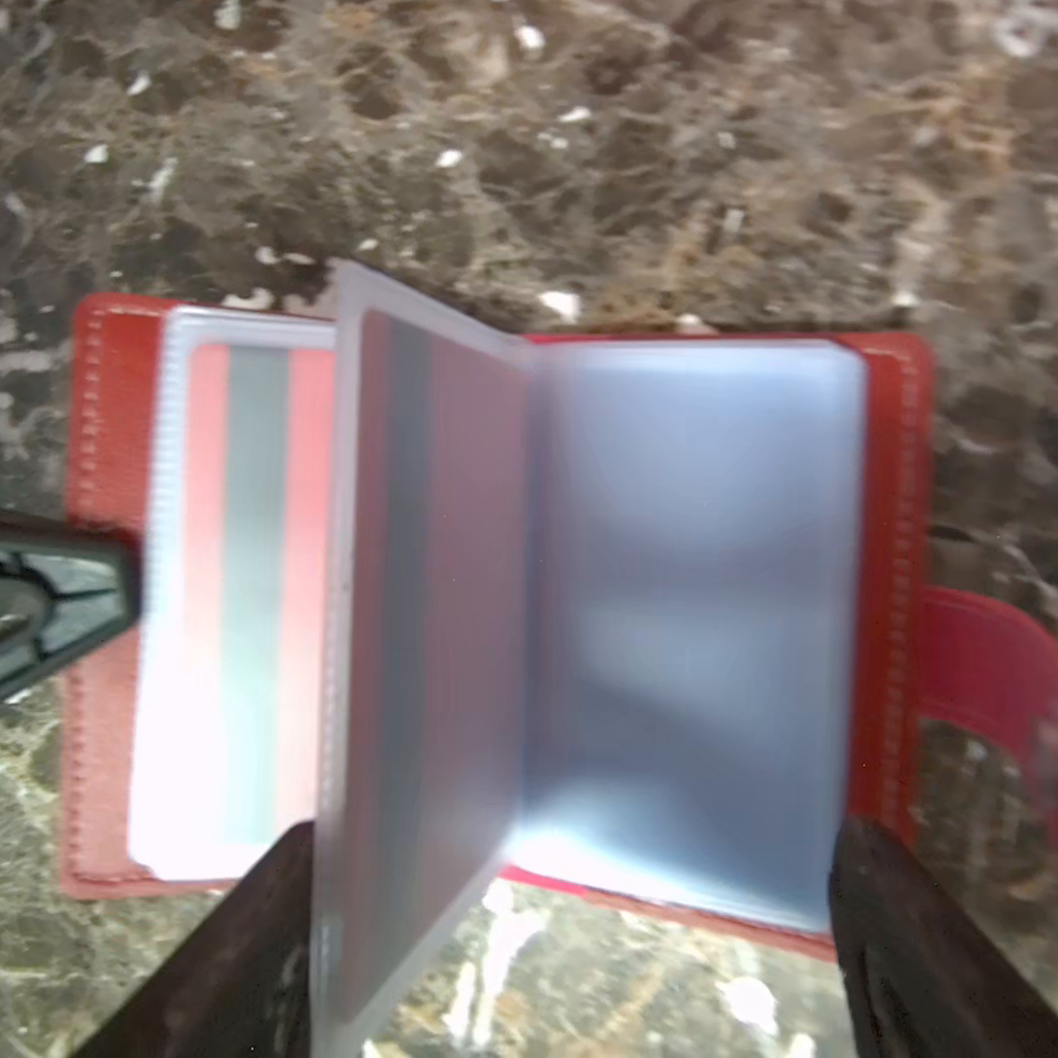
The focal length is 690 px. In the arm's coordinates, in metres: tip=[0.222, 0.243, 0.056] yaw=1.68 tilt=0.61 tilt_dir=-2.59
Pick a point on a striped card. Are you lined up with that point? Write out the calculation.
Striped card: pixel (250, 593)
Where the gripper would land, going straight down: (631, 762)
Gap right in the image ≈ -0.068 m
Gap up in the image ≈ 0.031 m
Image right, in the arm's axes = (cos(yaw), sin(yaw)) = (cos(1.68), sin(1.68)) = (-0.109, 0.994)
Image up, in the arm's axes = (-sin(yaw), cos(yaw)) = (-0.994, -0.109)
Move = gap right × image right + gap up × image up = -0.068 × (-0.109, 0.994) + 0.031 × (-0.994, -0.109) = (-0.023, -0.071) m
Goal = tip + move = (0.222, 0.243) + (-0.023, -0.071) = (0.199, 0.172) m
Length of the move = √((-0.023)² + (-0.071)²) = 0.075 m
Lined up (within 0.02 m)? 0.075 ≥ 0.02, so no
